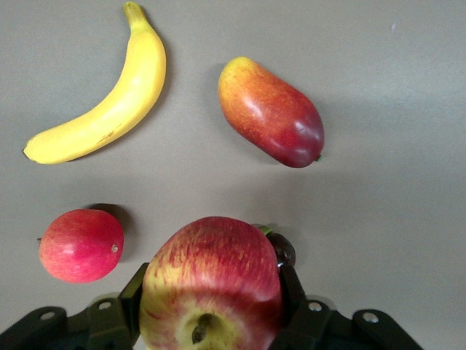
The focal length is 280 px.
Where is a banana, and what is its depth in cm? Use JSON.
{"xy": [71, 140], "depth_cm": 27.6}
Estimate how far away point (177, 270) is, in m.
0.12
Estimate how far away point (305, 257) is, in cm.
33.8
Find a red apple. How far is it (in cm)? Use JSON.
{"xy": [81, 243], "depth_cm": 26.8}
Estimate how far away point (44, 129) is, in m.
0.31
